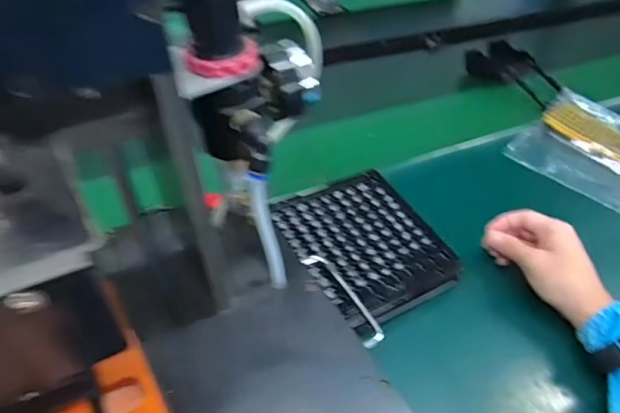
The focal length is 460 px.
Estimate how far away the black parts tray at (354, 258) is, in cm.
47.6
